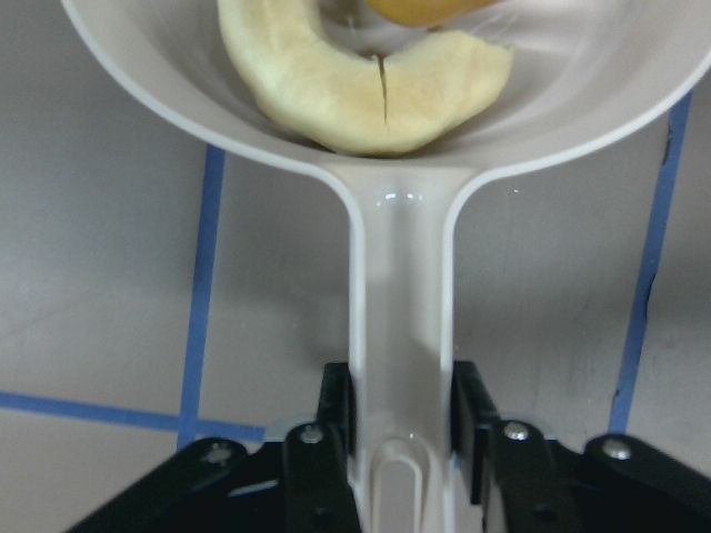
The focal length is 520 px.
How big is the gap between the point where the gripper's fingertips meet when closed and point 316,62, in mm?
111

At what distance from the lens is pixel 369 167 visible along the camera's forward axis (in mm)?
152

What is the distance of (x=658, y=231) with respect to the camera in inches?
10.96

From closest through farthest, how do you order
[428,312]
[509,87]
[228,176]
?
[428,312]
[509,87]
[228,176]

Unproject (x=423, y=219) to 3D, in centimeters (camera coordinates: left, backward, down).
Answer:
(-1.8, -15.5, -1.4)

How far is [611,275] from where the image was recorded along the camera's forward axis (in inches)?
11.04

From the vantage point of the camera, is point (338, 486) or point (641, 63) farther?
point (641, 63)

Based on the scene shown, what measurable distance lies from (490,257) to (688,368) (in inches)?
5.02

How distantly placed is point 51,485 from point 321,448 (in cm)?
25.7

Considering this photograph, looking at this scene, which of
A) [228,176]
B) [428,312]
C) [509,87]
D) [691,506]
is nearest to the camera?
[691,506]

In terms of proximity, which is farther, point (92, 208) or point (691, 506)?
point (92, 208)

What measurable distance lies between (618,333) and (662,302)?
2.9 centimetres

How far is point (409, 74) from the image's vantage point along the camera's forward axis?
0.183m

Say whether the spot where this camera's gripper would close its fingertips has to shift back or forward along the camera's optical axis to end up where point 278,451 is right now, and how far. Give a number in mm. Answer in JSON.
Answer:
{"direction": "back", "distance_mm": 54}

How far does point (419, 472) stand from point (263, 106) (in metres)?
0.129

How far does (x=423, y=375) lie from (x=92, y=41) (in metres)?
0.133

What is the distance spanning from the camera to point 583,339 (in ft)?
0.930

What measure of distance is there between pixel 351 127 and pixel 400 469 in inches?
4.32

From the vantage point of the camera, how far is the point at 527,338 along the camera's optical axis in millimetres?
283

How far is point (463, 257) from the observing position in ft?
0.912

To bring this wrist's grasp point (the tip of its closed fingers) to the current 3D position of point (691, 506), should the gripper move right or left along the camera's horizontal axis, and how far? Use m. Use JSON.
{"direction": "right", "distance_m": 0.043}

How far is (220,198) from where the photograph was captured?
273mm

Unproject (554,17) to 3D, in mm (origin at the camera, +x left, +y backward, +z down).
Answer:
(-75, -203, -97)

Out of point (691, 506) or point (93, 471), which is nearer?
point (691, 506)

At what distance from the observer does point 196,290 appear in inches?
10.91

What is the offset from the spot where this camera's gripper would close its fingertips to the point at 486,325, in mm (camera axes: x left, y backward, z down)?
(-54, -123, -6)

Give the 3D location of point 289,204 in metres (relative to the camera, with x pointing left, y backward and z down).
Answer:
(0.040, -0.274, -0.032)
